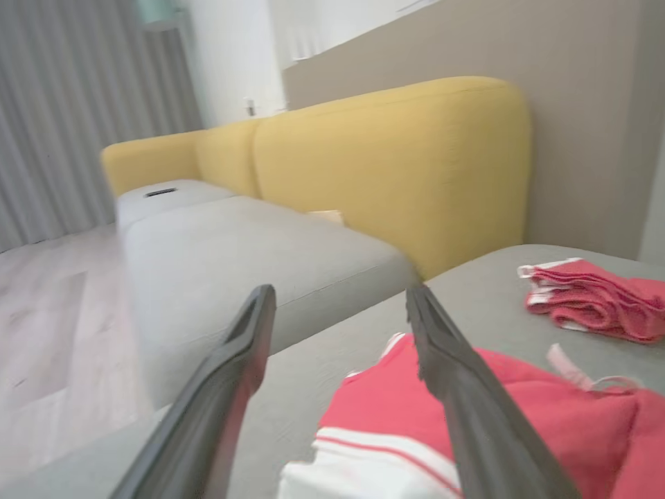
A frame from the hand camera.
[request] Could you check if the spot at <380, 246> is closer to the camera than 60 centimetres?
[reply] No
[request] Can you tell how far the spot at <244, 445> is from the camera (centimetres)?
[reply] Roughly 28.3 centimetres
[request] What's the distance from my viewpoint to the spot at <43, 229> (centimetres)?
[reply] Roughly 289.7 centimetres
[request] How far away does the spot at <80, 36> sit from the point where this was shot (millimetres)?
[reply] Roughly 2771 millimetres
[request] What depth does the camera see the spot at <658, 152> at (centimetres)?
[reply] Roughly 77.9 centimetres
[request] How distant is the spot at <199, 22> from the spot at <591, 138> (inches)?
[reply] Roughly 111.0 inches
